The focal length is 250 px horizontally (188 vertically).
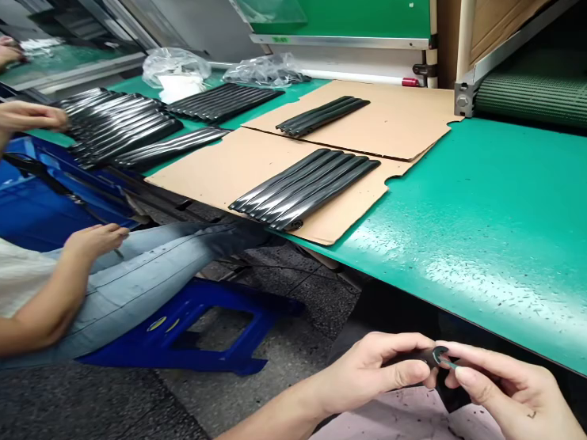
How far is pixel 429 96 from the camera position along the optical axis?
1.935ft

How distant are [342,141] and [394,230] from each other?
1.029 feet

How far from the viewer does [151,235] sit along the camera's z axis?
39.78 inches

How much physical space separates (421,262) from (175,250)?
715 millimetres

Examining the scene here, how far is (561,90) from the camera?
313 mm

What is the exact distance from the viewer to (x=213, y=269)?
1809 mm

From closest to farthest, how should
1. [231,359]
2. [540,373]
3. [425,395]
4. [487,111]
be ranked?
[540,373] < [425,395] < [487,111] < [231,359]

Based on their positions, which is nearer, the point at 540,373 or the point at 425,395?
the point at 540,373

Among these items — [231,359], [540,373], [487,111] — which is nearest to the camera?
[540,373]

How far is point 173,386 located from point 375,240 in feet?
5.235

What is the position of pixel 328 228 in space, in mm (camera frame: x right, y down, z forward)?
(48, 15, 387)

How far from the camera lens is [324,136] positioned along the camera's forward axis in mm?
593

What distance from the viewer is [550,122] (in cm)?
35.0

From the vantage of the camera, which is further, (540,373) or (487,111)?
(487,111)

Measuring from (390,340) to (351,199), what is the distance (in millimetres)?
285

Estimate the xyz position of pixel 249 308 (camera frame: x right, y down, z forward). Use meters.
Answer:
(-0.165, 0.471, 1.147)

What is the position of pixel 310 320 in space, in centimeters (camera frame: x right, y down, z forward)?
(6.5, 63.2, 123.2)

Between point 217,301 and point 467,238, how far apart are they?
98.1 centimetres

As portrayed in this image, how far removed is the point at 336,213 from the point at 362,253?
102mm

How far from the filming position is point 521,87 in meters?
0.360

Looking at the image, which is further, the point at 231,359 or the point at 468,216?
the point at 231,359

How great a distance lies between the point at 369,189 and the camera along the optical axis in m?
0.413

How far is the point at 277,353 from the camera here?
123.7cm
